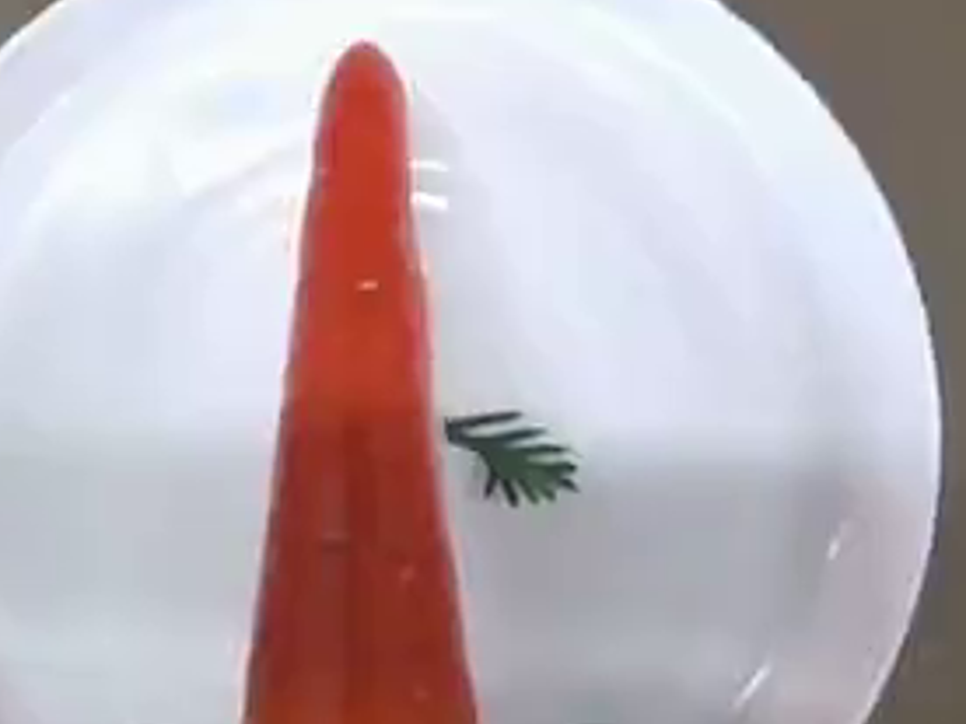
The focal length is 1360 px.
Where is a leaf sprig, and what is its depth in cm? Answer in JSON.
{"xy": [530, 466], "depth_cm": 23.7}
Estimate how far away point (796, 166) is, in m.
0.230
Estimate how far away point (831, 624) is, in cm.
23.5
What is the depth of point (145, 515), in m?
0.230
